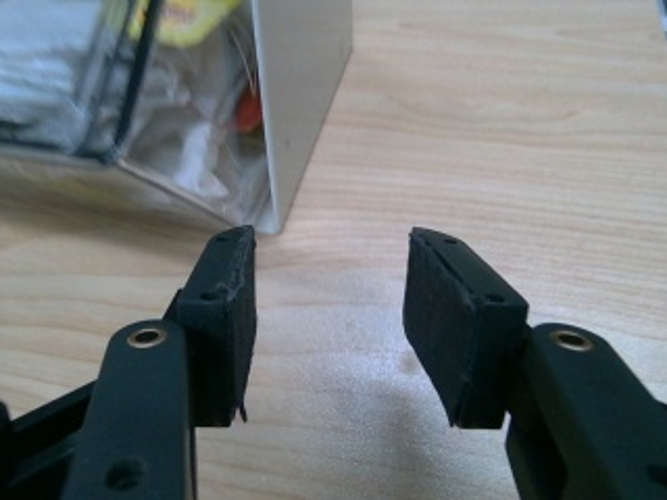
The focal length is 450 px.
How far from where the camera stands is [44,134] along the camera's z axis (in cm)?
11.2

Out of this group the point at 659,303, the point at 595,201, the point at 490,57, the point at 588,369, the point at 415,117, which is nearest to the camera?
the point at 588,369

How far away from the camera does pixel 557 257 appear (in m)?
0.155

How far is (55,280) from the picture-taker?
0.160 meters

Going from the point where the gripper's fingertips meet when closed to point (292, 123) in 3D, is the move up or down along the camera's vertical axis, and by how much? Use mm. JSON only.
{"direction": "up", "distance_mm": 51}

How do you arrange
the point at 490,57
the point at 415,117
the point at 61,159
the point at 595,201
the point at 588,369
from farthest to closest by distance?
the point at 490,57, the point at 415,117, the point at 595,201, the point at 61,159, the point at 588,369

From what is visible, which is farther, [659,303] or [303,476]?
[659,303]

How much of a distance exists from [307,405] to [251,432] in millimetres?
17

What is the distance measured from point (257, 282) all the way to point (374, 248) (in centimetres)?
4.2

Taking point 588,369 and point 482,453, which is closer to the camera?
point 588,369

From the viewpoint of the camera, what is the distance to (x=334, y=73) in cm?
20.5

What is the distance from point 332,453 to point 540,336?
7.2 centimetres

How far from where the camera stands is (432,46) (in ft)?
0.753

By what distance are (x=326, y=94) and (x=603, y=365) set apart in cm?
16.1

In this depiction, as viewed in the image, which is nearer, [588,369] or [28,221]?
[588,369]

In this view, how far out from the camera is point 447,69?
0.716ft

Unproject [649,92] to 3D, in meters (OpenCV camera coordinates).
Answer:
(0.131, -0.066, 0.200)

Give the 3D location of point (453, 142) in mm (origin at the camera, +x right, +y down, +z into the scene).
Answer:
(48, -44, 189)

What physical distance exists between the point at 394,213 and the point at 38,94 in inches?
4.65

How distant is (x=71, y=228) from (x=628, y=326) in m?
0.197

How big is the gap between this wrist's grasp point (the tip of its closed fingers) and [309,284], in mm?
42

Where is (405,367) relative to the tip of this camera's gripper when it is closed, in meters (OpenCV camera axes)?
(0.022, 0.028, 0.022)

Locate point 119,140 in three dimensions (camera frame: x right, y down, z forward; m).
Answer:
(-0.055, -0.028, 0.111)

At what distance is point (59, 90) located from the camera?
112mm

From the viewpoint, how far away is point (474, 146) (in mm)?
187

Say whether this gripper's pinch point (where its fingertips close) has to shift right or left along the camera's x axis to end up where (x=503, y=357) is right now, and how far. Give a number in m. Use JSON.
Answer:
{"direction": "right", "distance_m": 0.028}

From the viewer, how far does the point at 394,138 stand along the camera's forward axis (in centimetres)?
19.3
